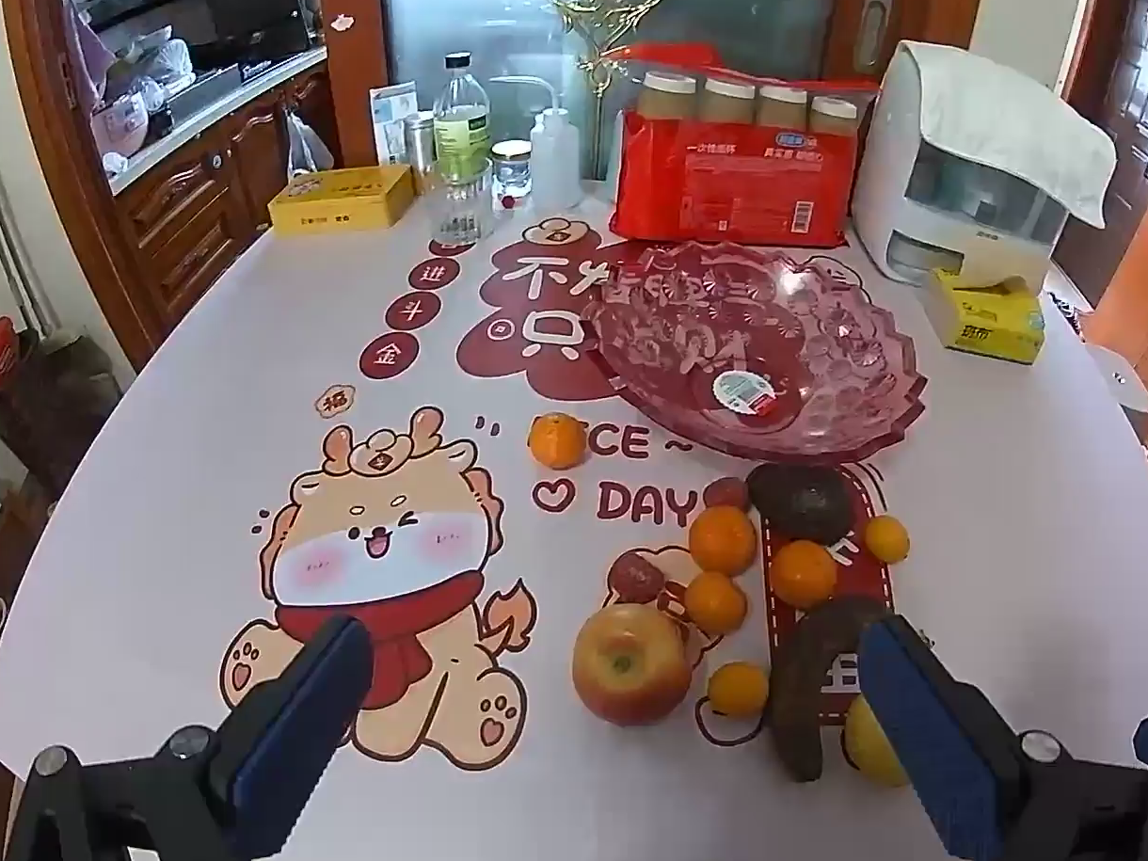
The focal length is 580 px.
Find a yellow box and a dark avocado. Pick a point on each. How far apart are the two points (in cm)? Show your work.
Yellow box: at (990, 318), depth ≈ 51.8 cm
Dark avocado: at (802, 502), depth ≈ 36.4 cm
Gap in the image plane ≈ 34.0 cm
Depth gap = 51.8 − 36.4 = 15.4 cm
Total distance = √(gap in the image plane² + depth gap²) = √(34.0² + 15.4²) = 37.3 cm
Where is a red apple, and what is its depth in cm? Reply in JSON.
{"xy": [632, 666], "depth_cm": 28.4}
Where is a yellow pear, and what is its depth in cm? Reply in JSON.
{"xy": [872, 746], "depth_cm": 26.4}
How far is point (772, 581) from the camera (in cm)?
35.5
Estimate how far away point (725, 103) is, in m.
0.526
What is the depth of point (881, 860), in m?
0.253
